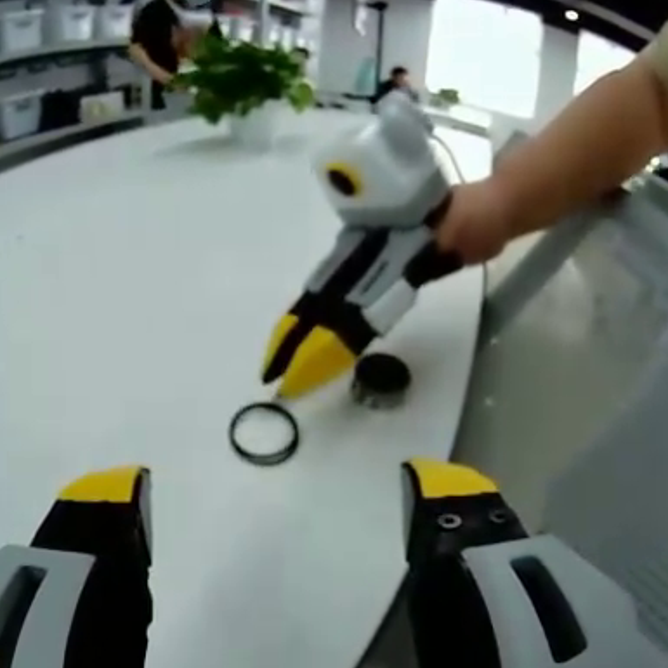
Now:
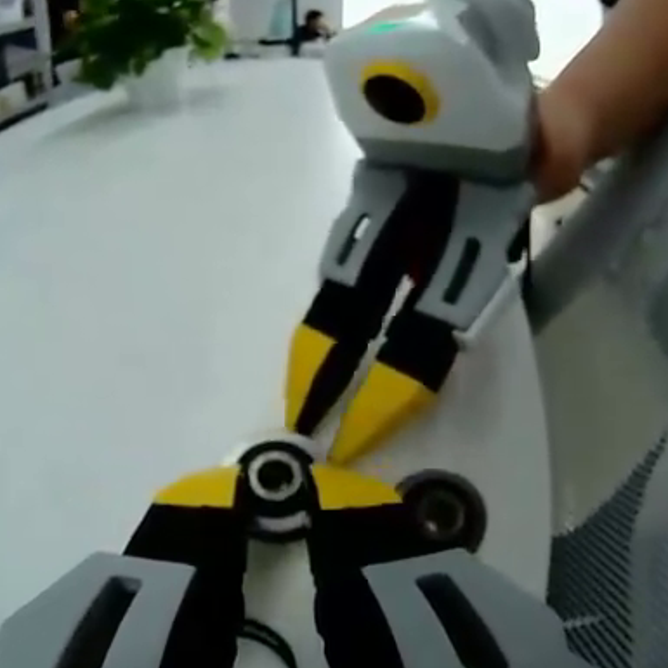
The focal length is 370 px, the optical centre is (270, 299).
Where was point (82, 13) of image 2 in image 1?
[200, 55]
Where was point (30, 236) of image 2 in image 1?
[161, 222]
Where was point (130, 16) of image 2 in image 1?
[242, 69]
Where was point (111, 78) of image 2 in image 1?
[219, 115]
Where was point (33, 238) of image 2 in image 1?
[164, 224]
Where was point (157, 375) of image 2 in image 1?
[250, 303]
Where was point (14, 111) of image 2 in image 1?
[112, 119]
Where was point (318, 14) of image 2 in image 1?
[402, 71]
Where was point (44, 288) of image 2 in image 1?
[176, 253]
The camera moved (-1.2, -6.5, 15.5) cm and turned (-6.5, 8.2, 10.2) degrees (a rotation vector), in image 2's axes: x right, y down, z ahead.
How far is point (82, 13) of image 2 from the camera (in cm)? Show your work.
Same point in image 1: (200, 55)
Lens distortion: too large to triangulate
Estimated depth ≈ 49.8 cm
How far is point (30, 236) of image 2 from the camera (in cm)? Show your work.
Same point in image 1: (161, 222)
Lens distortion: too large to triangulate
Estimated depth ≈ 29.7 cm
